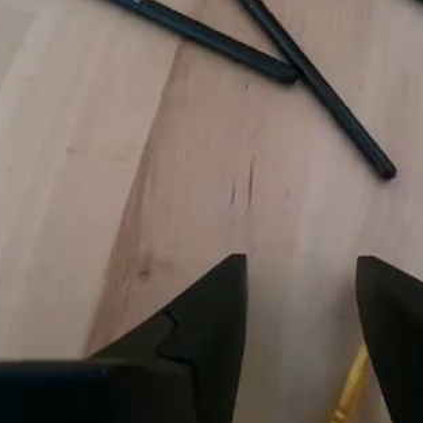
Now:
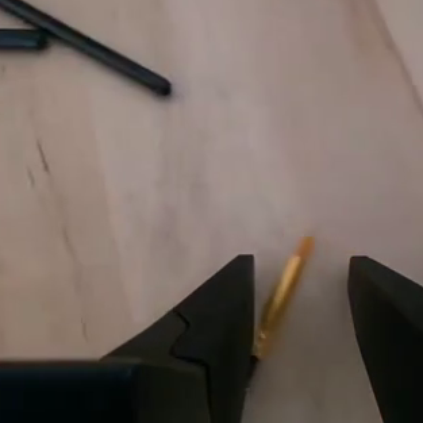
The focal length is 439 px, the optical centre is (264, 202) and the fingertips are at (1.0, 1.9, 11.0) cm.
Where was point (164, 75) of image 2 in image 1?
[392, 160]
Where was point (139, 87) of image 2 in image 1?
[363, 158]
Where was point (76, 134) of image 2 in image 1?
[288, 174]
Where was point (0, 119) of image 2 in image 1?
[226, 129]
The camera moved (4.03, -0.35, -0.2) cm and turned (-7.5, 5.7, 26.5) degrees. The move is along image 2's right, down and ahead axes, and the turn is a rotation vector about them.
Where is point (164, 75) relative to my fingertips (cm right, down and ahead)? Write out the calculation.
Match in image 1: (392, 160)
Lens distortion: small
Corrected for the turn = (392, 160) rotated by (7.5, -5.7, -26.5) degrees = (305, 61)
Disparity in x = 305 − 164 = 141 px
Pixels from centre = 305 − 264 = 41 px
Depth = (focal length × move right − pixels from centre × move ahead) / disparity = (439 × 4.03 − 41 × (-0.2)) / 141 = (1769.17 − (-8.2)) / 141 = 1777.37 / 141 = 12.6 cm
Right of the camera = (x − centre x) × depth / focal length = (164 − 264) × 12.6 / 439 = -2.9 cm
Down from the camera = (y − centre y) × depth / focal length = (75 − 202) × 12.6 / 439 = -3.6 cm
Offset = (right, down, depth) − fingertips = (-2.9, -3.6, 12.6) − (1.0, 1.9, 11.0) = (-3.9, -5.5, 1.6) cm
Is that point where the fingertips would close? no
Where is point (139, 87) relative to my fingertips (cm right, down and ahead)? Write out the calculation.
Match in image 1: (363, 158)
Lens distortion: small
Corrected for the turn = (363, 158) rotated by (7.5, -5.7, -26.5) degrees = (278, 71)
Disparity in x = 278 − 139 = 139 px
Pixels from centre = 278 − 264 = 14 px
Depth = (focal length × move right − pixels from centre × move ahead) / disparity = (439 × 4.03 − 14 × (-0.2)) / 139 = (1769.17 − (-2.8)) / 139 = 1771.97 / 139 = 12.7 cm
Right of the camera = (x − centre x) × depth / focal length = (139 − 264) × 12.7 / 439 = -3.6 cm
Down from the camera = (y − centre y) × depth / focal length = (87 − 202) × 12.7 / 439 = -3.3 cm
Offset = (right, down, depth) − fingertips = (-3.6, -3.3, 12.7) − (1.0, 1.9, 11.0) = (-4.6, -5.2, 1.7) cm
Is that point where the fingertips would close? no
